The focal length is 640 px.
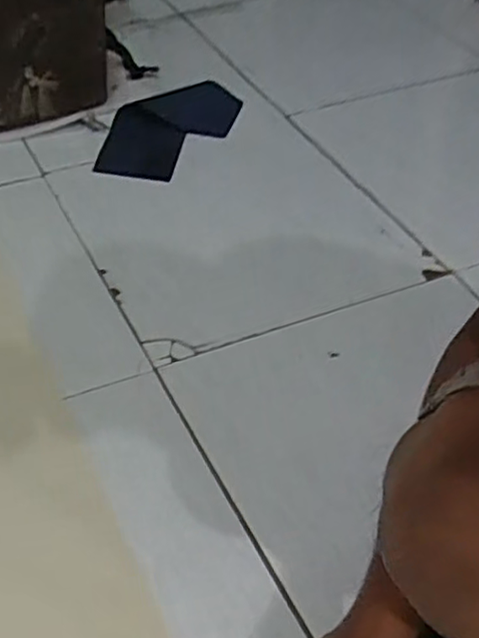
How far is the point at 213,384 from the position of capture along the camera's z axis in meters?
0.69

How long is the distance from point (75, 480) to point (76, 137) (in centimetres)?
61.1

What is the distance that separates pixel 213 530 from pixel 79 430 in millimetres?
174

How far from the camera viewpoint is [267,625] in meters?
0.50

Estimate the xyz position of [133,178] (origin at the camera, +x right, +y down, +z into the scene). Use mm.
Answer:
(-157, -192, 951)

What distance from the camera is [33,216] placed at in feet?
2.85

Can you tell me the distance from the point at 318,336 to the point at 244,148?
0.42 metres

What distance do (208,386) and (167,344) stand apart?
0.07 metres

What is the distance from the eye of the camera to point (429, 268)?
878 millimetres

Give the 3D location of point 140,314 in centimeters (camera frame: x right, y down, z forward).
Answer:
(-11.8, -0.2, 75.5)

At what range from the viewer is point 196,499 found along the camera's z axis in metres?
0.59

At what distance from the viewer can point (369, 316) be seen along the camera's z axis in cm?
80.5

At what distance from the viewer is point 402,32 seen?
149.9 cm

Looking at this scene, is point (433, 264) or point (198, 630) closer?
point (198, 630)

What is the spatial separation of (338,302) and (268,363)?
14.3 cm

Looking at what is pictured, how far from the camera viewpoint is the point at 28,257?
80.7 centimetres

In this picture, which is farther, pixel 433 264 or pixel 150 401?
pixel 433 264

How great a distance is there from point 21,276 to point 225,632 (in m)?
0.50

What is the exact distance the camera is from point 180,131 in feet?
3.44

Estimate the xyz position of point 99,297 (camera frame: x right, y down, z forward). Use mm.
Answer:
(-171, -23, 772)

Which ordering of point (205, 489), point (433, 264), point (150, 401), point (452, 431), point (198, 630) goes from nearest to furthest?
point (452, 431) → point (198, 630) → point (205, 489) → point (150, 401) → point (433, 264)

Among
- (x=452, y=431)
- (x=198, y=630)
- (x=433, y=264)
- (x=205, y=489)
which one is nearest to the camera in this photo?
(x=452, y=431)

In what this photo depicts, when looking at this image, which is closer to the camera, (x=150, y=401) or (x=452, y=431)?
(x=452, y=431)
